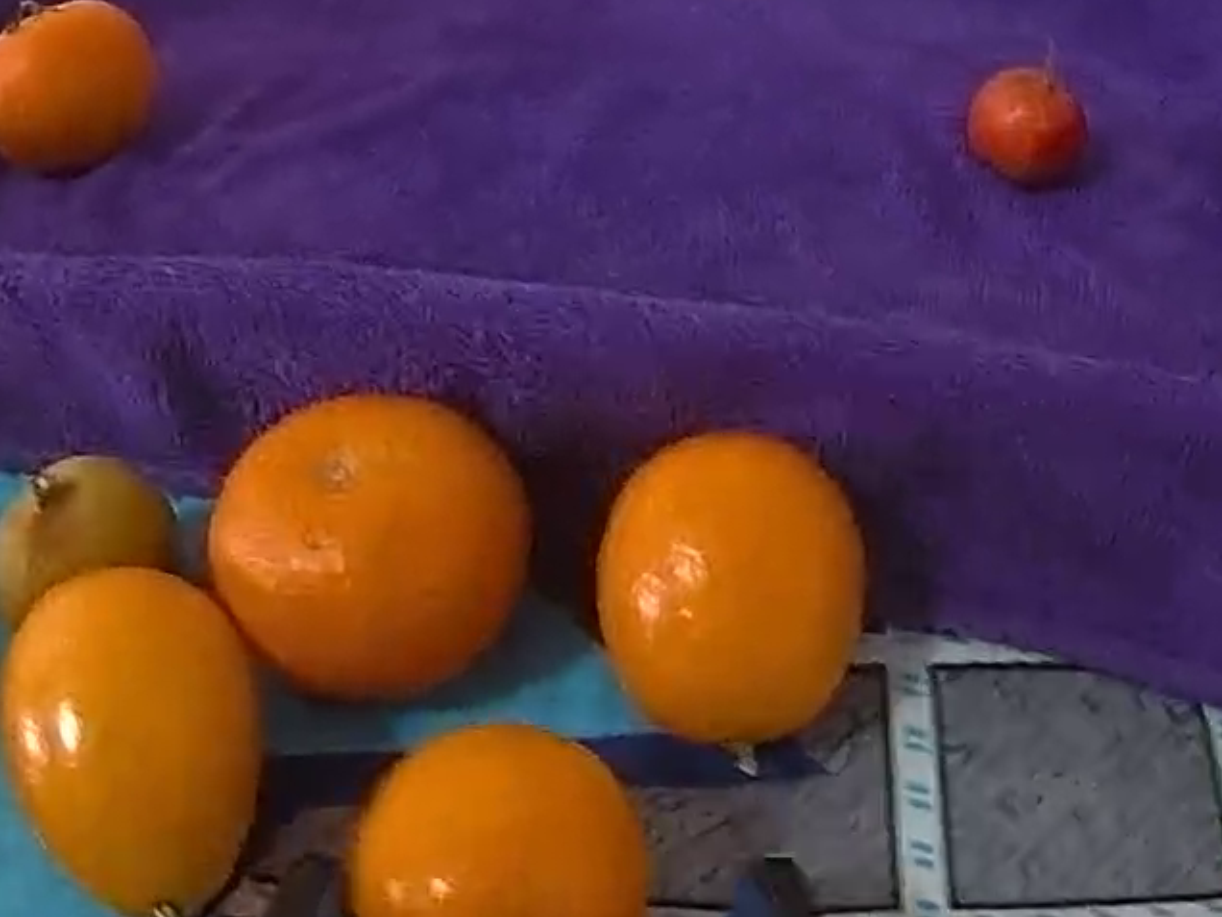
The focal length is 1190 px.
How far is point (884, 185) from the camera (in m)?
0.203
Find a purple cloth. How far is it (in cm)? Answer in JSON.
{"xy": [598, 150], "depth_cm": 22.0}
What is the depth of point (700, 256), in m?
0.193
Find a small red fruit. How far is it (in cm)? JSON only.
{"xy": [1025, 125], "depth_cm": 19.4}
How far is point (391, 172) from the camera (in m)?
0.221
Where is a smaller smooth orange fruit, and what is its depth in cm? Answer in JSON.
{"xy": [502, 854], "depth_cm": 10.8}
